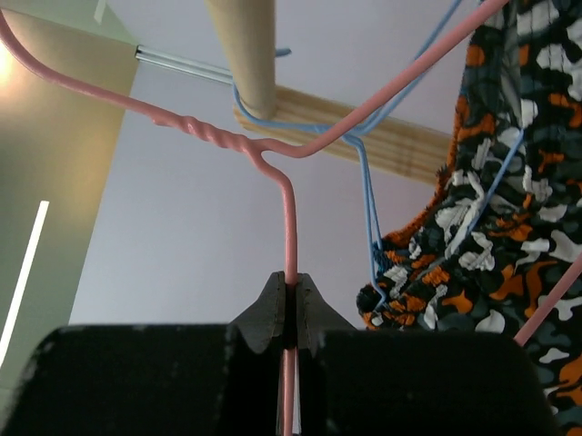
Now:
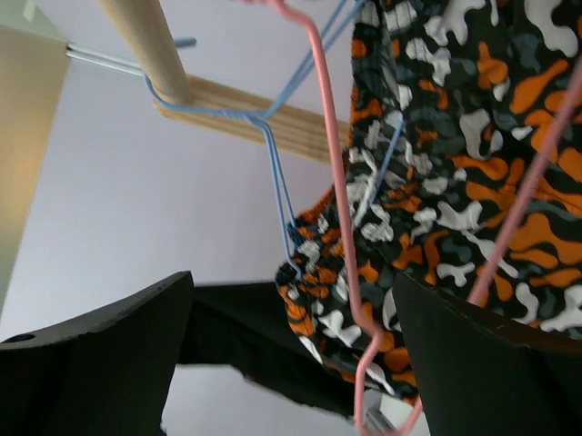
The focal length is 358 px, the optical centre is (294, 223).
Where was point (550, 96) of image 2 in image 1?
out of view
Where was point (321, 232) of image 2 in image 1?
[412, 257]
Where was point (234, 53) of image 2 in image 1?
[301, 44]
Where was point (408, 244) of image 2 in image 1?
[511, 275]
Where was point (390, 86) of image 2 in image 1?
[508, 99]
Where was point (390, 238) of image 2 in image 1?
[490, 267]
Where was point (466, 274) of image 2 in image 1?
[573, 308]
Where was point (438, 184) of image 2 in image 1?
[556, 212]
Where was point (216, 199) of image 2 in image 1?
[276, 194]
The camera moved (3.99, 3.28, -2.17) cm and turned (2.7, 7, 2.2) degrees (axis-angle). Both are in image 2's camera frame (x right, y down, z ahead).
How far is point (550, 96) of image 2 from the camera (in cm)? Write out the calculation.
In image 1: out of view, so can't triangulate
Depth by eye ~ 27.9 cm
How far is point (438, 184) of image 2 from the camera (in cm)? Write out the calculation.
In image 1: (556, 212)
Lens distortion: small
Corrected for the turn = (556, 212) rotated by (-2.7, -7, -2.2) degrees = (494, 221)
Disparity in x = 494 - 438 = 56 px
Pixels from centre = 494 - 294 = 200 px
Depth = (focal length * move right - pixels from centre * move ahead) / disparity = (358 * 3.99 - 200 * (-2.17)) / 56 = (1428.42 - (-434)) / 56 = 1862.42 / 56 = 33.3 cm
